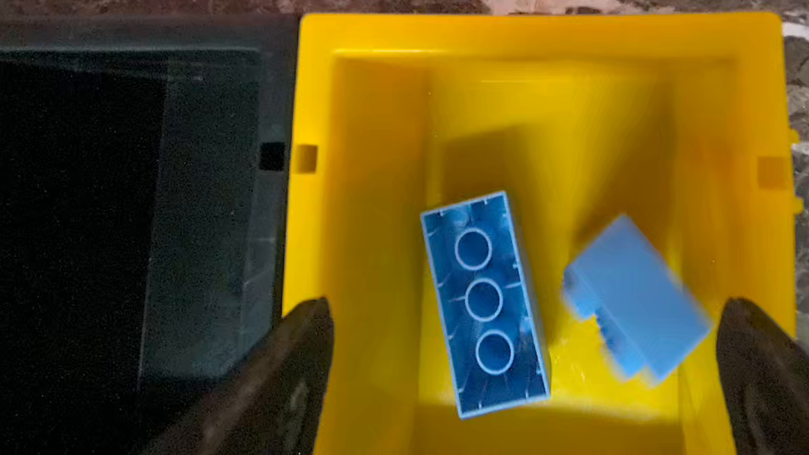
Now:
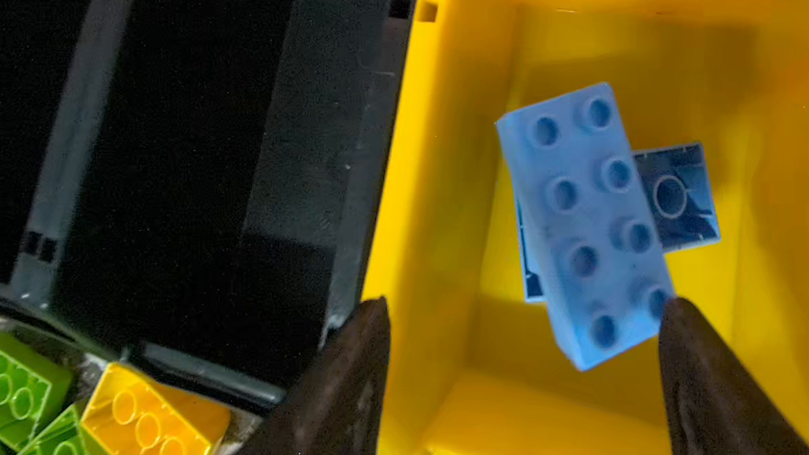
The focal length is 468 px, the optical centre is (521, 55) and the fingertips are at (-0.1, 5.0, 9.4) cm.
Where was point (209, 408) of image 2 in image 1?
out of view
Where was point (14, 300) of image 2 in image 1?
out of view
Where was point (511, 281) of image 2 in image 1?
[448, 389]
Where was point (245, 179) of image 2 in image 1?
[129, 324]
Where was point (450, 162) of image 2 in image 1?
[365, 283]
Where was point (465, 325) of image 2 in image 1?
[408, 444]
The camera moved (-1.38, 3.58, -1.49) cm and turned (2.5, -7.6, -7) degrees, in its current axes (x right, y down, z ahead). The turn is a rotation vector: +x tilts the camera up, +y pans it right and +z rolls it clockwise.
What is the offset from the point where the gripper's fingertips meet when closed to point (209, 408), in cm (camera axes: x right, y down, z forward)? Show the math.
In image 1: out of view, so can't triangulate
Depth by eye ≈ 20.3 cm
Right of the camera ≈ -13.6 cm
Down from the camera ≈ 14.3 cm
Offset = (right, down, depth) - fingertips = (-13.6, 14.3, 20.3) - (-0.1, 5.0, 9.4) = (-13.5, 9.3, 10.9) cm
Would closing now pinch that exact spot? no
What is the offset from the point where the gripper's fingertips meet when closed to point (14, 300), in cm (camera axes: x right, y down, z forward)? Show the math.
In image 1: out of view, so can't triangulate
Depth by eye ≈ 15.6 cm
Right of the camera ≈ -17.0 cm
Down from the camera ≈ 7.6 cm
Offset = (right, down, depth) - fingertips = (-17.0, 7.6, 15.6) - (-0.1, 5.0, 9.4) = (-16.9, 2.6, 6.2) cm
Would closing now pinch that exact spot? no
